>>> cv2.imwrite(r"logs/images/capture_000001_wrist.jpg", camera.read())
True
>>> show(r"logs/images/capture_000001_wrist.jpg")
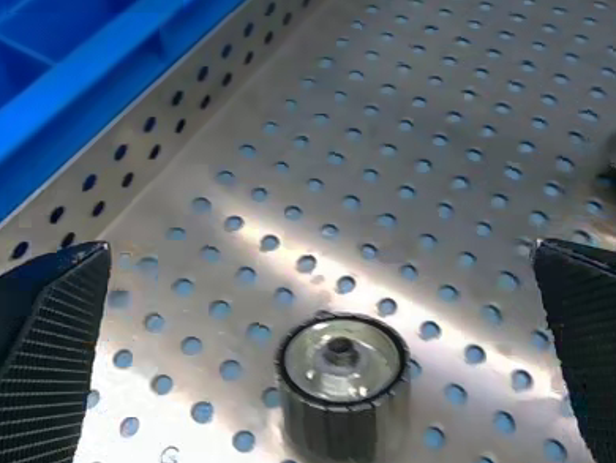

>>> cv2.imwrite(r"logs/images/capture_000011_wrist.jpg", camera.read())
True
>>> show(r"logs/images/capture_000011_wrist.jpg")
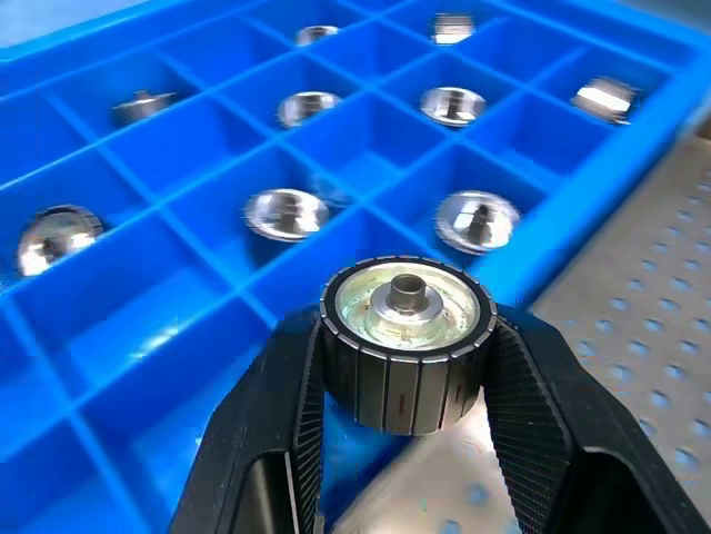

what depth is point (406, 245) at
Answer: The photo places point (406, 245) at a depth of 163 millimeters.
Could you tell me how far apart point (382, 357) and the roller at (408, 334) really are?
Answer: The Euclidean distance from point (382, 357) to the roller at (408, 334) measures 9 millimeters.
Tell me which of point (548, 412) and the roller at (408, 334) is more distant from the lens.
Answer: For point (548, 412) versus the roller at (408, 334), the deeper object is the roller at (408, 334).
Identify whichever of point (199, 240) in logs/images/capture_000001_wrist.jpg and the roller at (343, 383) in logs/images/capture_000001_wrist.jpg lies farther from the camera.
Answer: Seen from the camera, of point (199, 240) in logs/images/capture_000001_wrist.jpg and the roller at (343, 383) in logs/images/capture_000001_wrist.jpg the further one is point (199, 240) in logs/images/capture_000001_wrist.jpg.
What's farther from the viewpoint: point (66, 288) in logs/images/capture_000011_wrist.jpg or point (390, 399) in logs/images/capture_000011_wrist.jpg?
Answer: When point (66, 288) in logs/images/capture_000011_wrist.jpg and point (390, 399) in logs/images/capture_000011_wrist.jpg are compared by camera distance, the farther is point (66, 288) in logs/images/capture_000011_wrist.jpg.
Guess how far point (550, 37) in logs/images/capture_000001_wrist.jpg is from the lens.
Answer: Point (550, 37) in logs/images/capture_000001_wrist.jpg lies at roughly 334 millimeters from the camera.
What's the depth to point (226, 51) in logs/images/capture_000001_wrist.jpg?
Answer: Point (226, 51) in logs/images/capture_000001_wrist.jpg sits 264 millimeters from the camera.
